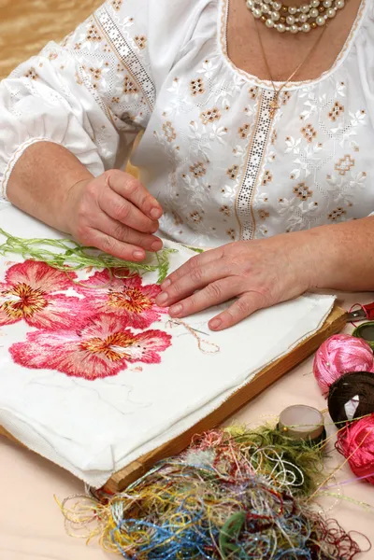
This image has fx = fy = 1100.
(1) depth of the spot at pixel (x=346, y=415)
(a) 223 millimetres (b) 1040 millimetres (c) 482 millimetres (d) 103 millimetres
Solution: b
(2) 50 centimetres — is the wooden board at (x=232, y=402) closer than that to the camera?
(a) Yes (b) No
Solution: b
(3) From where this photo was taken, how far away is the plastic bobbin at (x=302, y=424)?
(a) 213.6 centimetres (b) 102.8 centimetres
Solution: b
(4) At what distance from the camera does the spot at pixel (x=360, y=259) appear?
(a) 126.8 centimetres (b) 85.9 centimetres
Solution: a
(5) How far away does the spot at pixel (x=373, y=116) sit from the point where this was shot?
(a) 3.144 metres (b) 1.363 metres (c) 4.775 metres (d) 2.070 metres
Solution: b
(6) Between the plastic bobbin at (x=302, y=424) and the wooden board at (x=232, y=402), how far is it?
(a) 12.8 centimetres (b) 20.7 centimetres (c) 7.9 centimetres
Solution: c
